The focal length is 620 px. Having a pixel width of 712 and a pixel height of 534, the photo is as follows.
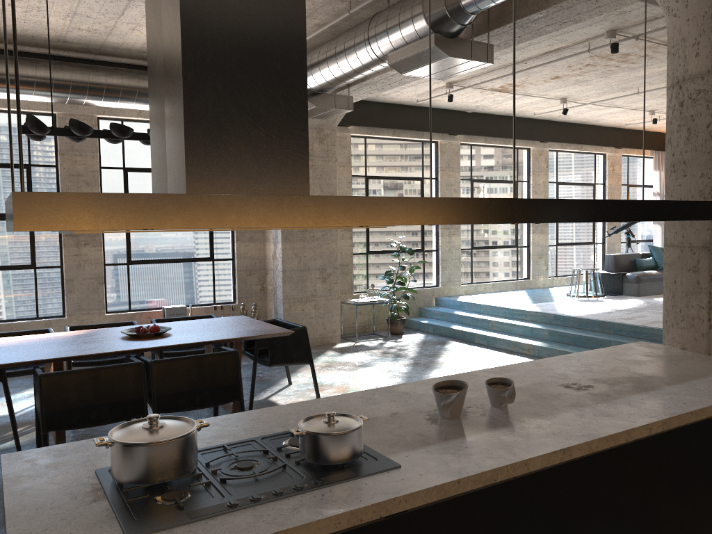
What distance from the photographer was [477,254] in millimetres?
11282

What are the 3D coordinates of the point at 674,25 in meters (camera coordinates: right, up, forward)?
(1.87, 1.42, 3.61)

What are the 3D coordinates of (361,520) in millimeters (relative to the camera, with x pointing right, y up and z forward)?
(14, -677, 1647)

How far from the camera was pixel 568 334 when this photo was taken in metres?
7.87

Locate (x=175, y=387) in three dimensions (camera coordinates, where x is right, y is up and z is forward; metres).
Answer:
(-1.35, -0.90, 4.62)

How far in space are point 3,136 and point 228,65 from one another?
687 centimetres

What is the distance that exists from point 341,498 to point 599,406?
1318 mm

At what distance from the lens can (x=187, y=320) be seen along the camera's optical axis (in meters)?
6.39

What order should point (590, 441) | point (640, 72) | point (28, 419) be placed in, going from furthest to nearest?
point (640, 72)
point (28, 419)
point (590, 441)

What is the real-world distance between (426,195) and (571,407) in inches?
328

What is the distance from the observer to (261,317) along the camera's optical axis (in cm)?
908

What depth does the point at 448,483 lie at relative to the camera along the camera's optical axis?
180 cm

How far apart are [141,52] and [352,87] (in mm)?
2523

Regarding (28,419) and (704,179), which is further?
(28,419)

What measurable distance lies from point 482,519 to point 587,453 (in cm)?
49

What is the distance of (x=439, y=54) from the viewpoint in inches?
196

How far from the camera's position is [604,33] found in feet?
20.9

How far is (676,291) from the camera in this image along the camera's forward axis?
3.64 metres

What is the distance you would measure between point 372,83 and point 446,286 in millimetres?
4754

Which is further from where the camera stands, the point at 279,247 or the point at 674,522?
the point at 279,247

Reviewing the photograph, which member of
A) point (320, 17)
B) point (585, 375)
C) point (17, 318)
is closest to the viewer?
point (585, 375)

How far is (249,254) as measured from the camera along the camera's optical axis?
352 inches

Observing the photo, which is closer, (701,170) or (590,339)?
(701,170)
